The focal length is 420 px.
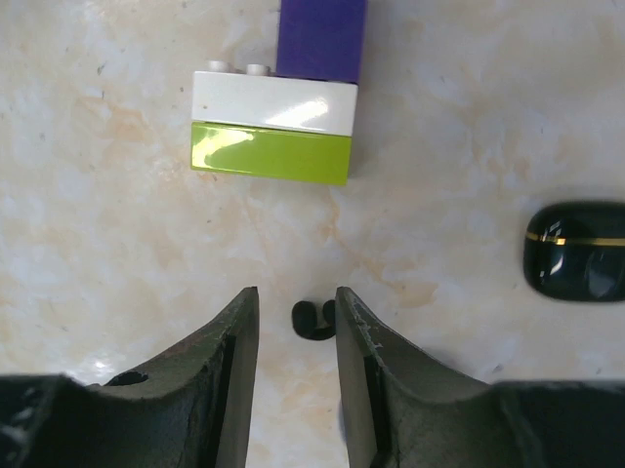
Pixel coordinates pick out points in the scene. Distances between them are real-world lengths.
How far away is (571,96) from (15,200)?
27.1 cm

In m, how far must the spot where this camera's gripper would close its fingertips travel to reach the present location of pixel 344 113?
0.070

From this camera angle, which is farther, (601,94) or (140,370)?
(601,94)

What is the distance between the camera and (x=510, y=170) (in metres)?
0.189

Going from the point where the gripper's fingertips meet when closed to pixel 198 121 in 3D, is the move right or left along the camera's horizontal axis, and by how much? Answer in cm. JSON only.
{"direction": "left", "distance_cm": 4.0}

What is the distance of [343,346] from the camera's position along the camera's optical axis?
114mm

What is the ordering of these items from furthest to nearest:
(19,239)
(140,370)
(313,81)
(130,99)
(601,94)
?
(19,239), (130,99), (601,94), (313,81), (140,370)

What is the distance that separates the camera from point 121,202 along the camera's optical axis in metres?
0.211

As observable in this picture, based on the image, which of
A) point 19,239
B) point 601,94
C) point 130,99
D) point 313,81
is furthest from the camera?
point 19,239

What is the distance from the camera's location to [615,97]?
179 millimetres

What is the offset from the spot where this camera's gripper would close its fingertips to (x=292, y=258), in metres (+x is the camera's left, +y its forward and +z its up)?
(0.005, 0.060, 0.009)

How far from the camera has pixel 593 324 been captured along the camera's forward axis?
20.1 centimetres

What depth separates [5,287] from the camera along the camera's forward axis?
8.97 inches

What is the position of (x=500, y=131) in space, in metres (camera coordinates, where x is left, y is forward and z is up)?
(-0.083, 0.186, 0.045)

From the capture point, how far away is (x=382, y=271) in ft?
0.674

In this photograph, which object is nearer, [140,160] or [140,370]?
[140,370]

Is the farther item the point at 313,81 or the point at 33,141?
the point at 33,141

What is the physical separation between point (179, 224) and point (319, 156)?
87 millimetres

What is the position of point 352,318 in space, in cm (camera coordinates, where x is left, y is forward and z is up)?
(-1.0, 10.9, -2.2)

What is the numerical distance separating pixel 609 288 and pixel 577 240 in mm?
25

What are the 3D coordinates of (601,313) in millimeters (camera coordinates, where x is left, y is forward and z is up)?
(-137, 199, -38)

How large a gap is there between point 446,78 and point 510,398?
17.6 cm

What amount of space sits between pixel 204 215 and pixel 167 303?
52mm

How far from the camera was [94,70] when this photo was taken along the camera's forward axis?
0.198m

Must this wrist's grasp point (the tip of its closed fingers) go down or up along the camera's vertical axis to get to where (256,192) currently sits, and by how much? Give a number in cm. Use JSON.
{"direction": "up", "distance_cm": 4.1}

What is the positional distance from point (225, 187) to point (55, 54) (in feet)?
0.335

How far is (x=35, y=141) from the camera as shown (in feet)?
0.683
